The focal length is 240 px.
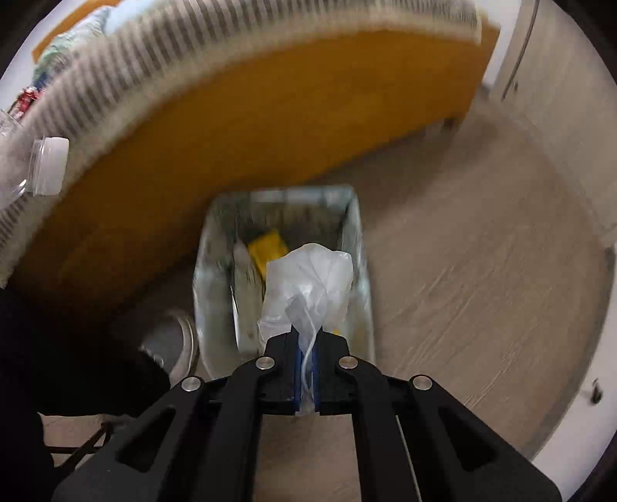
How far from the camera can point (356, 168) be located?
53.0 centimetres

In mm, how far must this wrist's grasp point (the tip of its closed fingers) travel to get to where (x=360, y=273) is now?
149

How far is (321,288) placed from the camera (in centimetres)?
12.8

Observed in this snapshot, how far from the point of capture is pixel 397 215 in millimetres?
486

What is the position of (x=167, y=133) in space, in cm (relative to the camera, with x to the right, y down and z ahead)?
(-15.6, -13.8, 20.6)

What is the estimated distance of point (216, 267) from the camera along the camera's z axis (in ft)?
1.025

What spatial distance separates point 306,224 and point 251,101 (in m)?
0.204

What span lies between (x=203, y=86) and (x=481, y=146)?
772mm

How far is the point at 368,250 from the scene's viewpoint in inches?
18.39

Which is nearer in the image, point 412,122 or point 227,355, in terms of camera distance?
point 227,355

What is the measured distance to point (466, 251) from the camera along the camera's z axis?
17.44 inches

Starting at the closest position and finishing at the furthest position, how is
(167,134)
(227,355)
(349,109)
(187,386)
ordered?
(187,386) < (167,134) < (227,355) < (349,109)

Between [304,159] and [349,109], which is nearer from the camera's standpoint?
[349,109]

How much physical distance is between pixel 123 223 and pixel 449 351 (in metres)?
0.611

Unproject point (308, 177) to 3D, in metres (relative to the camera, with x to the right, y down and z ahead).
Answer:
(0.005, -0.159, 0.461)

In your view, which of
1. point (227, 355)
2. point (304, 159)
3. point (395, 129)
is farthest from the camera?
point (395, 129)

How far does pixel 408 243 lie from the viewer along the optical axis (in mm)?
463

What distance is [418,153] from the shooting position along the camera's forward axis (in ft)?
1.761

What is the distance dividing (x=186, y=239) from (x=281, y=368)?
15.53 inches

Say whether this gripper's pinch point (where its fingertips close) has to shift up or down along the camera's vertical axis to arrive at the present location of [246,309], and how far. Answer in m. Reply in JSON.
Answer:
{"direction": "down", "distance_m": 0.046}

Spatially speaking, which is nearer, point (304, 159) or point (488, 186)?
point (304, 159)

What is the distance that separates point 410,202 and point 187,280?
0.526 m

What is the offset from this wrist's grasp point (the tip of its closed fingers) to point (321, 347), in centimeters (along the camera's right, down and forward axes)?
(0.5, 0.1, -3.6)

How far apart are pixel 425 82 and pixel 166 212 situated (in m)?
0.536

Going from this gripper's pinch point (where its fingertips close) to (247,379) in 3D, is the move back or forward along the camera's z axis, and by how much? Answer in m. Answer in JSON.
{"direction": "back", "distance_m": 0.059}

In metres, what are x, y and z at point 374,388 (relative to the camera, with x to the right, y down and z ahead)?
(0.022, 0.043, 0.066)

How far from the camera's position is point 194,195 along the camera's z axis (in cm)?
32.4
